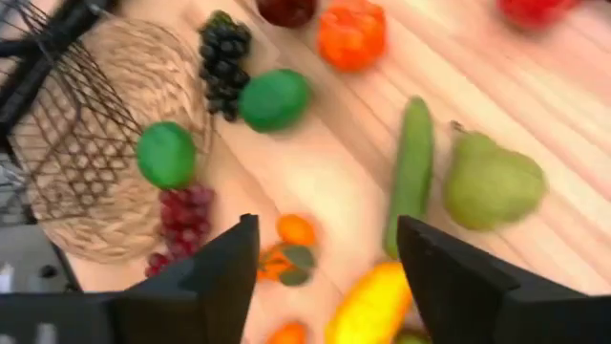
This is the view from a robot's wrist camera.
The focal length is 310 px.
(1) Suppose a straight sweep across the picture passes the dark red apple and then the cucumber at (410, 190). Does it end on the left or right side?
A: left B: right
Solution: B: right
(2) Camera's view: is leftward or rightward the way to push the pear so it ends up touching the dark red apple?
A: rightward B: leftward
Solution: B: leftward
(3) Is pulling the pear to the left in the photo a way to move it away from the yellow squash?
A: no B: yes
Solution: A: no
(4) Where should a text box go to avoid covering the cucumber, left or right?
A: right B: left
Solution: B: left
(5) To place a caption next to the yellow squash outside the gap between the yellow squash and the gripper, should it sit to the right or left of the yellow squash?
A: left B: right
Solution: B: right
